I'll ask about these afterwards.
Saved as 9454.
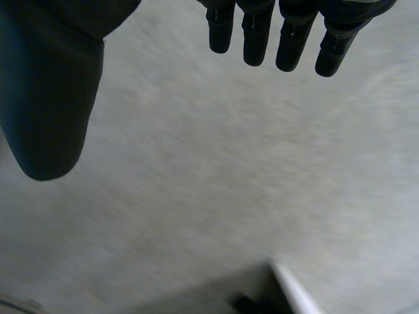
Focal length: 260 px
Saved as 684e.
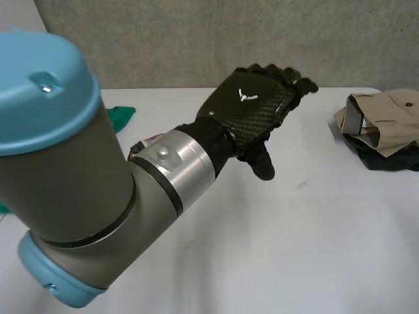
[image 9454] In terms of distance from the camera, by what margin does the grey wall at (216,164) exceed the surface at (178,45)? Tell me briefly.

It's 17.3 cm farther away.

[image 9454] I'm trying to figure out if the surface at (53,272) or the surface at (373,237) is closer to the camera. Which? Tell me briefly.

The surface at (53,272) is nearer.

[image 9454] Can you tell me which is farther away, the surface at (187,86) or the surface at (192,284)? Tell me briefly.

I'd go with the surface at (192,284).

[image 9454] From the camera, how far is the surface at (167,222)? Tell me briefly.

I'd say 83.6 cm.

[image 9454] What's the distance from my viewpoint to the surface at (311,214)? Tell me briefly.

Estimated at 94.1 cm.

